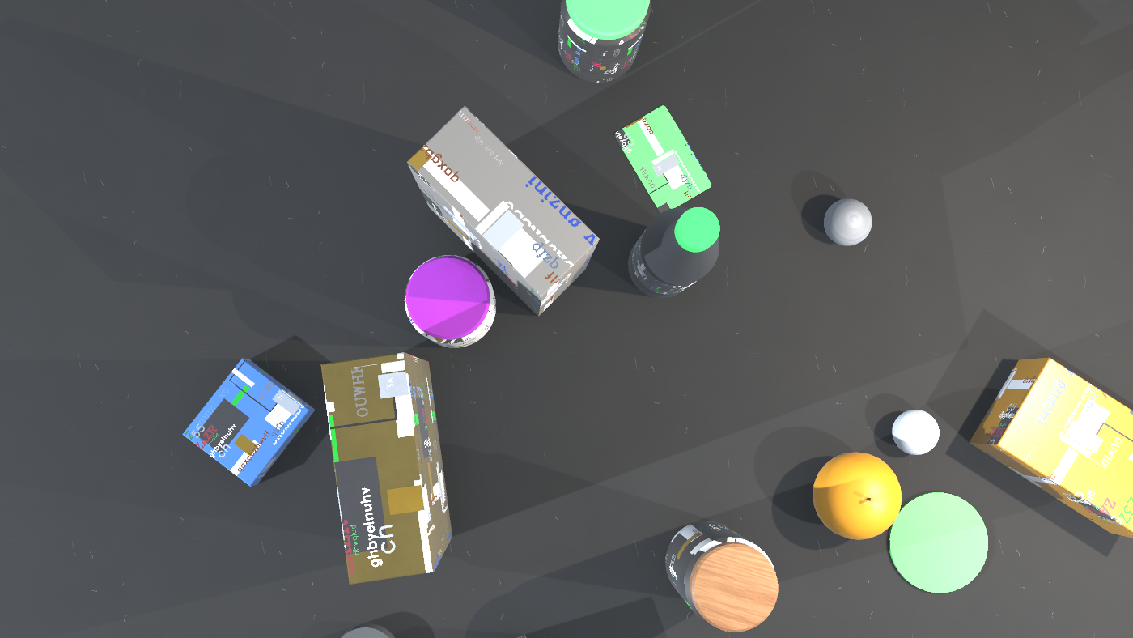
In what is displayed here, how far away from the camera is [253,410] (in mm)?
1026

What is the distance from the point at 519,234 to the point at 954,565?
1.677 ft

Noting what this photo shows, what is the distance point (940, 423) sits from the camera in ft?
3.523

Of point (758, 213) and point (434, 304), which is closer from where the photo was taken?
point (434, 304)

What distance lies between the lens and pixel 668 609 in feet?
3.459

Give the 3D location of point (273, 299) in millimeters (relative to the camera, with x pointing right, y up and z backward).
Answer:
(-259, 18, -1060)

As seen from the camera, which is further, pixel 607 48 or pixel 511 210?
pixel 607 48

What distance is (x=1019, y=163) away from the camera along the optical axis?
43.00 inches

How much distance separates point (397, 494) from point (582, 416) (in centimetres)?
26.3

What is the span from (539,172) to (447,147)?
220 millimetres

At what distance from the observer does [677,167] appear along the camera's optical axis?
108.0cm

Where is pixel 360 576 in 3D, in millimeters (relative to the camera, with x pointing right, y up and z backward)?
(-144, -180, -834)

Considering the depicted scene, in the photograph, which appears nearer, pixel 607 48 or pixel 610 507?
pixel 607 48

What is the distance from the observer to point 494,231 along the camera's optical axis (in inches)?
33.93

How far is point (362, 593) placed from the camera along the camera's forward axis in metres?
1.046

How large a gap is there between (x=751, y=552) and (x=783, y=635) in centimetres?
18.7

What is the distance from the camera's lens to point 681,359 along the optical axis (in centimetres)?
107.0
